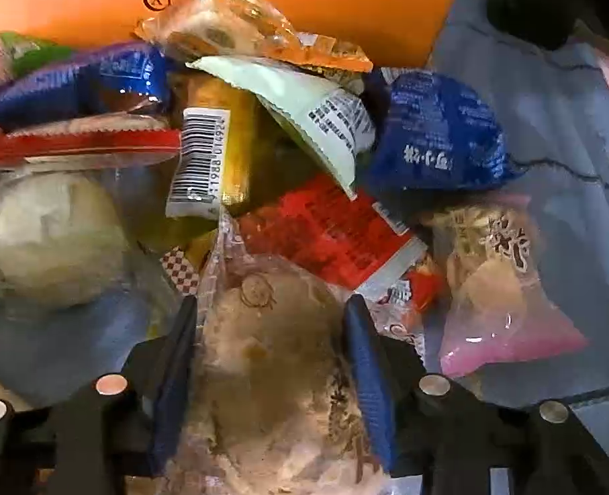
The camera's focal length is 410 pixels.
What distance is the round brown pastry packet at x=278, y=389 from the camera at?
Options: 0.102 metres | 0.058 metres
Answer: 0.102 metres
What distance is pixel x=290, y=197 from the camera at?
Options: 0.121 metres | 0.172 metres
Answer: 0.172 metres
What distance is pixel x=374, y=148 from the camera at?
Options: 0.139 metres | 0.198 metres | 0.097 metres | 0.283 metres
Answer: 0.198 metres
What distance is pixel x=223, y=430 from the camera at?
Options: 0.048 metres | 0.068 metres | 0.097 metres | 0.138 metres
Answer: 0.097 metres
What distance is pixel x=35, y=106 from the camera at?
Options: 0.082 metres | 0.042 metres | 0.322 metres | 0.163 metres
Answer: 0.163 metres
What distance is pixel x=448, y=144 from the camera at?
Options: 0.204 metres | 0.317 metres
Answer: 0.204 metres
